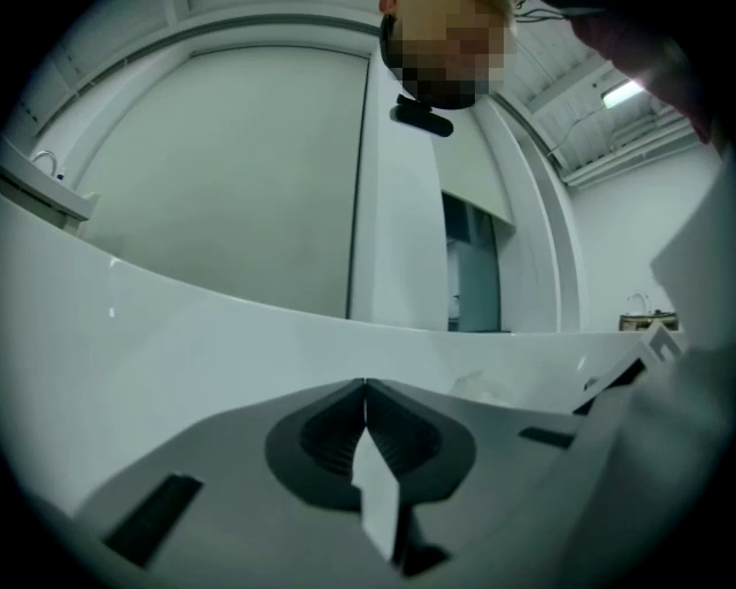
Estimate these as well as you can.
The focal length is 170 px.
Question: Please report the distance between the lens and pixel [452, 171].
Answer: Approximately 87.5 cm

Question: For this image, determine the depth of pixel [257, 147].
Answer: Approximately 53.6 cm

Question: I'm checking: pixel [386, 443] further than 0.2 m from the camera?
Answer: No

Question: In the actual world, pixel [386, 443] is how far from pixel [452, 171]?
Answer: Approximately 126.8 cm

